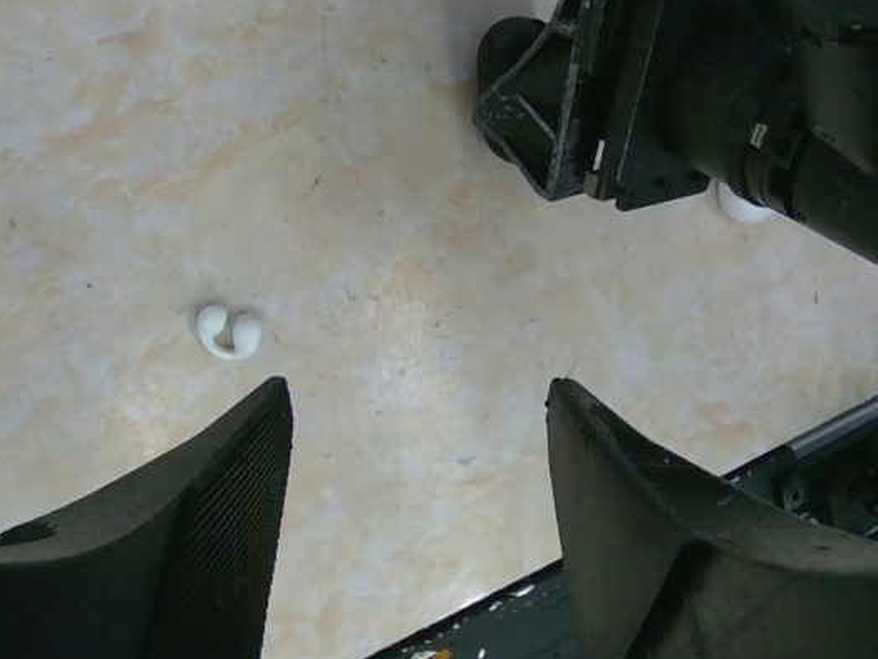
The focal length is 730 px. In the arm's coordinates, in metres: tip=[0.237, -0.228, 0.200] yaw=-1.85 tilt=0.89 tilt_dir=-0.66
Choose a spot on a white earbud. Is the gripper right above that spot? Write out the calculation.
White earbud: pixel (248, 329)
Where the gripper would land: (252, 326)
Gap right in the picture ≈ -0.001 m
Gap up in the picture ≈ -0.001 m
Picture right, in the arm's axes = (cos(yaw), sin(yaw)) = (cos(-1.85), sin(-1.85)) = (-0.276, -0.961)
Picture up, in the arm's axes = (-sin(yaw), cos(yaw)) = (0.961, -0.276)
Move = gap right · picture right + gap up · picture up = -0.001 · (-0.276, -0.961) + (-0.001) · (0.961, -0.276) = (-0.001, 0.001) m
New position = tip + move = (0.237, -0.228) + (-0.001, 0.001) = (0.236, -0.227) m
Length of the move = √((-0.001)² + 0.001²) = 0.001 m
Lined up (within 0.02 m)? 0.001 < 0.02, so yes
